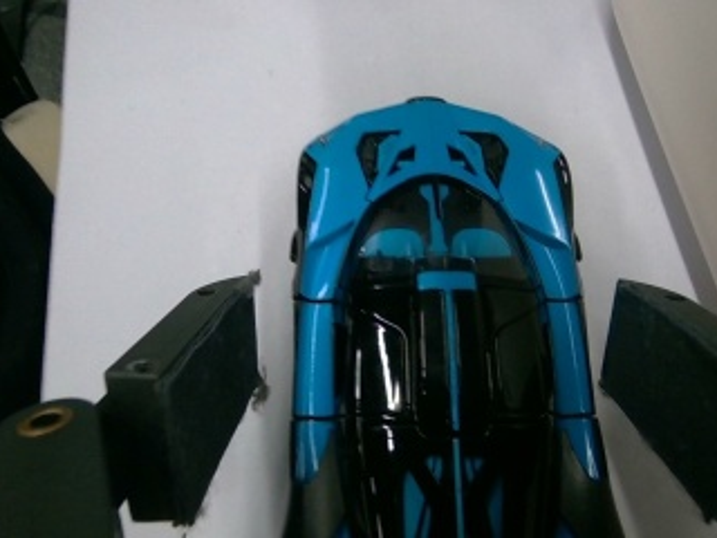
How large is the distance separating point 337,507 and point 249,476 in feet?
0.142

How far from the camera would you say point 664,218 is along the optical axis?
13.6 centimetres

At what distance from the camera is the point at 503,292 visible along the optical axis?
0.279 ft

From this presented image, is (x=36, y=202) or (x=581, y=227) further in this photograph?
(x=36, y=202)

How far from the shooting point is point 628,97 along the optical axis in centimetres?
15.2

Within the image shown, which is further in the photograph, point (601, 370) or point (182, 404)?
point (601, 370)

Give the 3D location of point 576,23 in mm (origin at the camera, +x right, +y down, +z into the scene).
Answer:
(76, -85, 164)

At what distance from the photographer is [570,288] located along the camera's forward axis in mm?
96

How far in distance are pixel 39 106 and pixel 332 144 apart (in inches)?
9.78

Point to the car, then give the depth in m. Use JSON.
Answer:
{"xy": [435, 337], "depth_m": 0.081}

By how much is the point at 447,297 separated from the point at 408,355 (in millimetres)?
12

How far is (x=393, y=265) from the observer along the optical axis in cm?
8.9

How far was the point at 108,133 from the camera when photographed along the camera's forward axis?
15.5 centimetres

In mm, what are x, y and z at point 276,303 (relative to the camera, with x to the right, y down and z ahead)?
(-22, 9, 132)

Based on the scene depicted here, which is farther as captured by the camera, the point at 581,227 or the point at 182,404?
the point at 581,227

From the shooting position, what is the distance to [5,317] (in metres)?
0.199

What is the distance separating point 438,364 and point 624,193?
9.6 cm

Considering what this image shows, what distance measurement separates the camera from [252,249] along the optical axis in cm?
13.8
